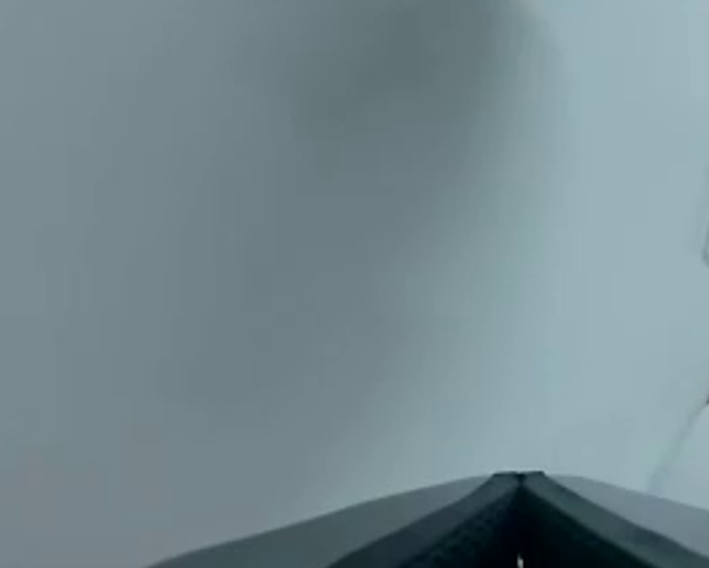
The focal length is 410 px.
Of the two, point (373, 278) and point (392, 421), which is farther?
point (392, 421)

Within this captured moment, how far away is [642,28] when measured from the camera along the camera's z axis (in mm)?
315

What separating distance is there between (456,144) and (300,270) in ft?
0.39

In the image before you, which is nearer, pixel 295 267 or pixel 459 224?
pixel 295 267

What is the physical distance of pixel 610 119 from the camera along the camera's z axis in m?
0.32

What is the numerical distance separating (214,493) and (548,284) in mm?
286

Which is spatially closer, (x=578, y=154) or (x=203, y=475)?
(x=203, y=475)

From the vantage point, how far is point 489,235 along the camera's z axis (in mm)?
271

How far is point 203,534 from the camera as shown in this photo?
0.21 meters

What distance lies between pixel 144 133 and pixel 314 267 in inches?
3.77

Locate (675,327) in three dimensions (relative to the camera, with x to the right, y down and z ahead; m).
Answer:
(0.573, 0.087, 0.587)

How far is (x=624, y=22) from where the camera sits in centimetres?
29.7

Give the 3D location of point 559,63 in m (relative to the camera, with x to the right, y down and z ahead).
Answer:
(0.147, -0.176, 0.264)

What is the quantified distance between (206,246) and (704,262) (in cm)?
89.8

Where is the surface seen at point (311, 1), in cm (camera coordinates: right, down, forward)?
(-2.8, -12.7, 17.3)

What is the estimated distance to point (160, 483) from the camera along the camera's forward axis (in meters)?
0.19

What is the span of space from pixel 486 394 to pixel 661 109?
41.0cm

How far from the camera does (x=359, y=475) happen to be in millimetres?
257

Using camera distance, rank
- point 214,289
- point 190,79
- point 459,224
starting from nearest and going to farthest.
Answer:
point 190,79 < point 214,289 < point 459,224

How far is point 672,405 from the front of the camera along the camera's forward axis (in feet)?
2.40

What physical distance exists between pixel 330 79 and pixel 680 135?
20.68 inches

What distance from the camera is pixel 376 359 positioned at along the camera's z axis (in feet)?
0.80

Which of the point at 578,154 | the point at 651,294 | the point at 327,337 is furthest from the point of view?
the point at 651,294
